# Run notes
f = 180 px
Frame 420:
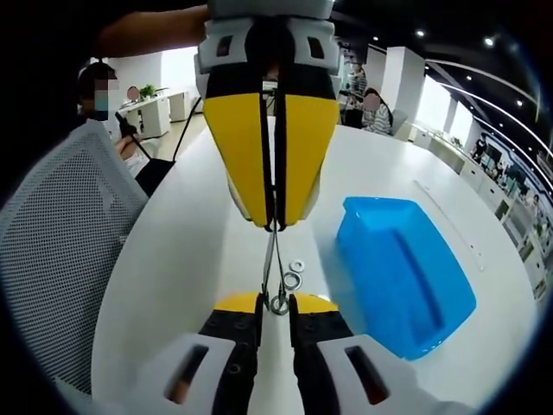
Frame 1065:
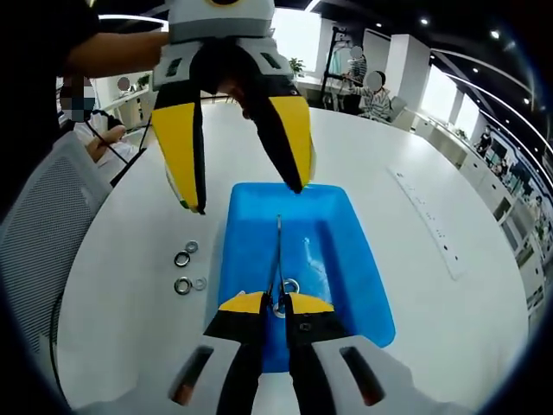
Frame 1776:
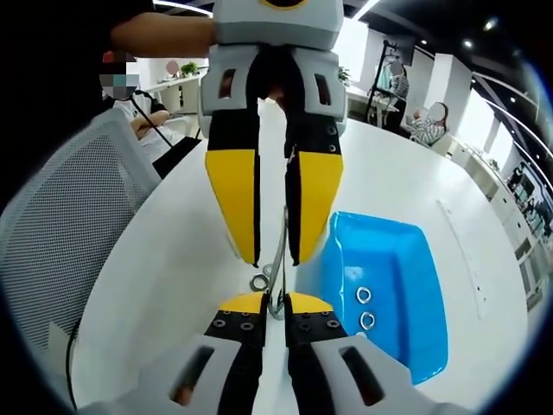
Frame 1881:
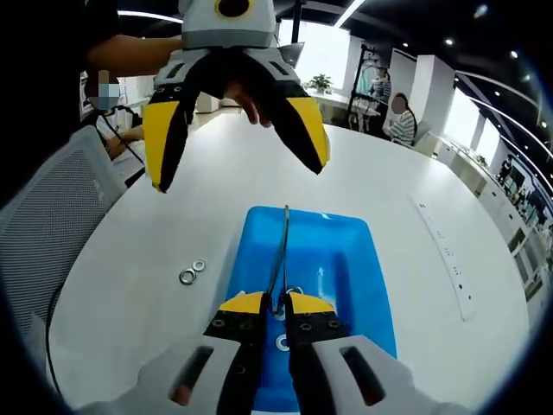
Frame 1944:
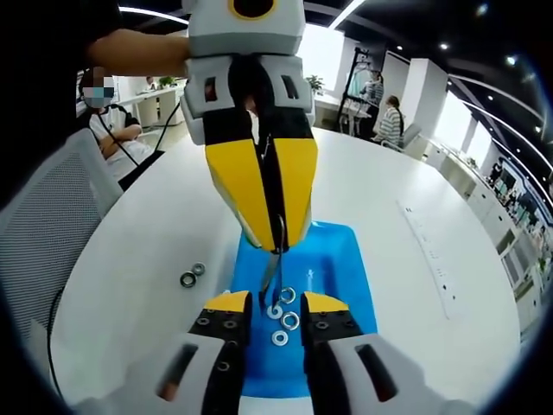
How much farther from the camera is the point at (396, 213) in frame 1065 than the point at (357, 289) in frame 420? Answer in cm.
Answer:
10.4 cm
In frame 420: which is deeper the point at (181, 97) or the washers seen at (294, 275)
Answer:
the point at (181, 97)
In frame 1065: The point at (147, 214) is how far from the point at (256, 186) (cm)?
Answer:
16.7 cm
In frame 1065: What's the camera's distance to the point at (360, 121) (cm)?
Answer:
62.7 cm
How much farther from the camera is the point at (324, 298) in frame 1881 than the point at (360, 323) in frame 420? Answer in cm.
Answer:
3.1 cm
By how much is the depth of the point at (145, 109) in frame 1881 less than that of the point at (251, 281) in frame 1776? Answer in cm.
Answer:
10.2 cm
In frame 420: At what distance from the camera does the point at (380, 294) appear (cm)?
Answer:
11.7 cm
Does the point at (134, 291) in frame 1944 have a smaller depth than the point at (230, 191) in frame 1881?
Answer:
yes
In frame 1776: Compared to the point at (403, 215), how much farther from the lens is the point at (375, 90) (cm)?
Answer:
104.1 cm
